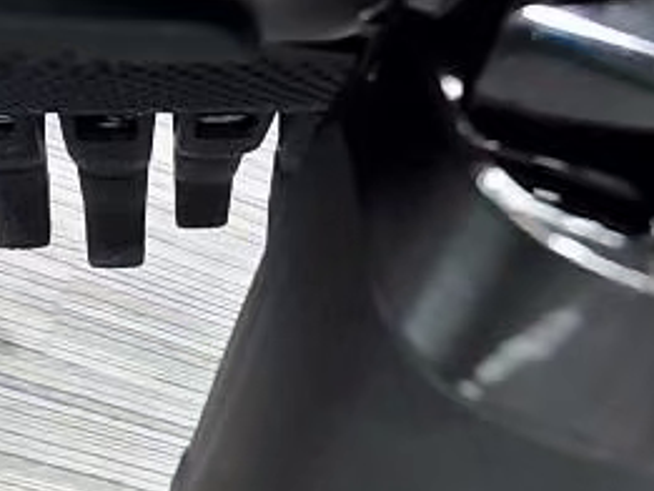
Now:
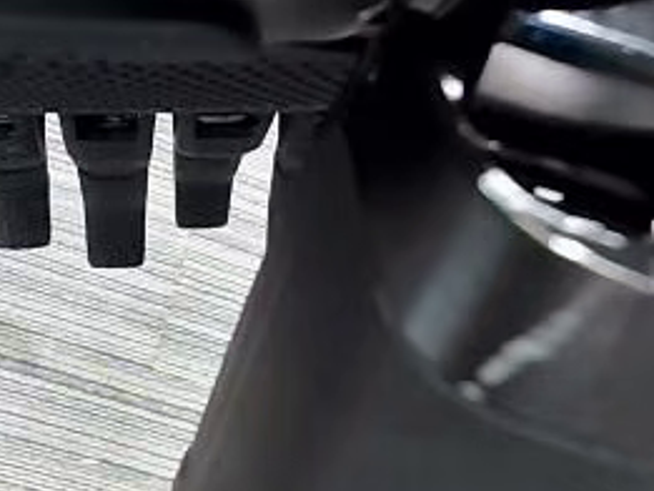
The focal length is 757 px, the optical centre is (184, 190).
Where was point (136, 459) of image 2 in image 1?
[26, 444]
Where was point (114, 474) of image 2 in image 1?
[1, 460]
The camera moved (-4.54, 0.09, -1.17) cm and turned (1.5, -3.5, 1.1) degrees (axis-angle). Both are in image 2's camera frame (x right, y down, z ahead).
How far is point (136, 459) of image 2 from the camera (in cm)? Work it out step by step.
In image 1: (26, 444)
Lens distortion: small
Corrected for the turn = (26, 444) rotated by (-1.5, 3.5, -1.1) degrees = (78, 466)
Parallax in x = 78 - 136 = -58 px
Pixels from centre = 78 - 184 = -106 px
Depth = (focal length × move right - pixels from centre × move ahead) / parallax = (757 × (-4.54) - (-106) × (-1.17)) / (-58) = (-3436.78 - 124.02) / (-58) = -3560.8 / (-58) = 61.4 cm
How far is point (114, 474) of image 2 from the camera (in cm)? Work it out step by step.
In image 1: (1, 460)
Lens distortion: small
Corrected for the turn = (1, 460) rotated by (-1.5, 3.5, -1.1) degrees = (53, 482)
Parallax in x = 53 - 114 = -61 px
Pixels from centre = 53 - 184 = -131 px
Depth = (focal length × move right - pixels from centre × move ahead) / parallax = (757 × (-4.54) - (-131) × (-1.17)) / (-61) = (-3436.78 - 153.27) / (-61) = -3590.05 / (-61) = 58.9 cm
